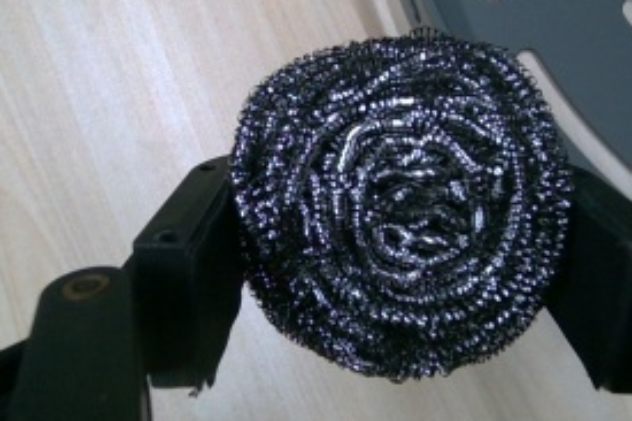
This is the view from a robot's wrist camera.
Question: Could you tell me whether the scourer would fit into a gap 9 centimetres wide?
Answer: yes

